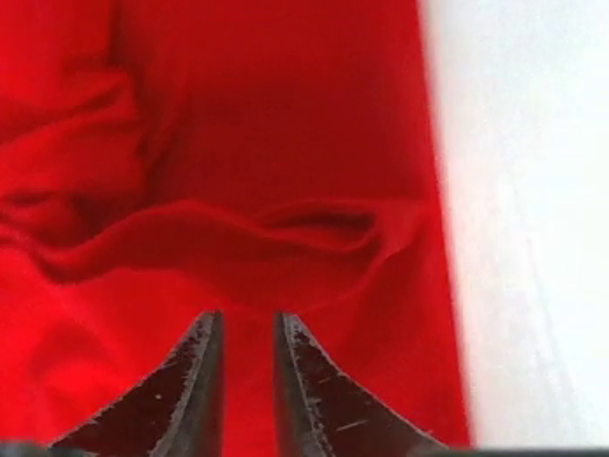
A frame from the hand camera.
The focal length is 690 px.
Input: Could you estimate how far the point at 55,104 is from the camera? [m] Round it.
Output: I'd estimate 0.23 m.
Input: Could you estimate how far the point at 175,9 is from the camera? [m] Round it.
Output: I'd estimate 0.23 m.
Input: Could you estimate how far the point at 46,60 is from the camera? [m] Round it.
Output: I'd estimate 0.23 m.
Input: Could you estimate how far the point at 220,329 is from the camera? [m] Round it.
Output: I'd estimate 0.13 m.
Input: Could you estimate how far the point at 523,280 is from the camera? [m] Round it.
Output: I'd estimate 0.23 m.
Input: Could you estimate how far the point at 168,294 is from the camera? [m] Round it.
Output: I'd estimate 0.24 m.
